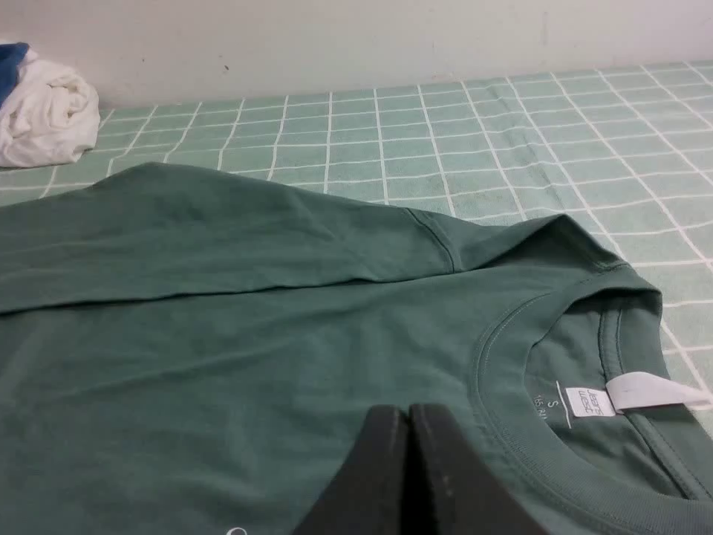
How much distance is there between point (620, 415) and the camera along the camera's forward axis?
11.96 inches

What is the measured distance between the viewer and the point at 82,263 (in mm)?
472

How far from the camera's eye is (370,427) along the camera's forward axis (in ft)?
0.342

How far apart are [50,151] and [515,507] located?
65.1 cm

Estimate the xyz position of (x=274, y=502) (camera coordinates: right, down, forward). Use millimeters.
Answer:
(-35, 100, 287)

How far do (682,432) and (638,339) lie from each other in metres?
0.065

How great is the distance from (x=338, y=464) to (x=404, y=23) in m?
0.540

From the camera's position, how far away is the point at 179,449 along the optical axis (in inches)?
12.58

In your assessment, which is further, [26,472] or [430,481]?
[26,472]

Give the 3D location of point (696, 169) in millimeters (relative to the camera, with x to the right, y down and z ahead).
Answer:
(259, -75, 507)

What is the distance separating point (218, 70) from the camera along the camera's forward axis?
0.750m

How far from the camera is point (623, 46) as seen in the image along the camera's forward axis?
718mm

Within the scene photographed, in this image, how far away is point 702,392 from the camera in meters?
0.313

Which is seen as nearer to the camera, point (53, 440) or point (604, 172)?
point (53, 440)

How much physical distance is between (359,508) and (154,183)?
49.3 cm

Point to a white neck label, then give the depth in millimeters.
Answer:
(590, 402), 313 millimeters

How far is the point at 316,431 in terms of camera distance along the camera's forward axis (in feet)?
1.049

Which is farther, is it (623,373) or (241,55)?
(241,55)
